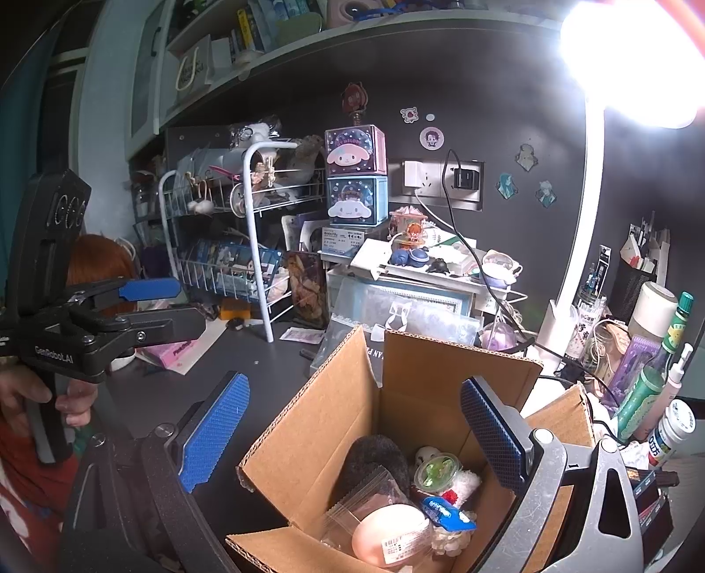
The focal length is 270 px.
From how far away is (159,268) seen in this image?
0.656 m

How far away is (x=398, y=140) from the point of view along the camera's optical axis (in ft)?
1.592

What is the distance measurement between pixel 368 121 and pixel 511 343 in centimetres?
51.7

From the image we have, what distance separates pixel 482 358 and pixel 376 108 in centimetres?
53.4

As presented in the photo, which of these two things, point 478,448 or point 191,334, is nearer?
point 191,334

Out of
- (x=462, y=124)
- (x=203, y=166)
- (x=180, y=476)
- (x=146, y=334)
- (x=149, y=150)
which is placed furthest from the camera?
(x=149, y=150)

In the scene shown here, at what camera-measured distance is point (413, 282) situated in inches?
16.16

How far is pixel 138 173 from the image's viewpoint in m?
0.673

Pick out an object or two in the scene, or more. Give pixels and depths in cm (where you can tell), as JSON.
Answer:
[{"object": "open cardboard box", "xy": [343, 406], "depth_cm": 19.6}, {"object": "clear bag", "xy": [387, 533]}, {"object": "blue packet", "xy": [445, 511], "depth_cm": 15.7}, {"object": "small green-lidded cup", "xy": [435, 471], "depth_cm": 21.7}, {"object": "dark fuzzy ball", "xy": [374, 458], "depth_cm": 19.0}]

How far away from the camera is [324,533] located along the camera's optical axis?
0.175 m

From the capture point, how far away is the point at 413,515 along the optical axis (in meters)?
0.166

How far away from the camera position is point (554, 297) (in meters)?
0.437

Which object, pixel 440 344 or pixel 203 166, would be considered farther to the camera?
pixel 203 166

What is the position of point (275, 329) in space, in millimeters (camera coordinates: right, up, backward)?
(-162, -60, -556)

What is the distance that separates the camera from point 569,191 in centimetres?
35.2

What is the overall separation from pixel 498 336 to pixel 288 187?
46.1 centimetres

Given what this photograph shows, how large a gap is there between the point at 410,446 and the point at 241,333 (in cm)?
41.6

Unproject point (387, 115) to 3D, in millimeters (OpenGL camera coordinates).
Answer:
(75, 385, -468)
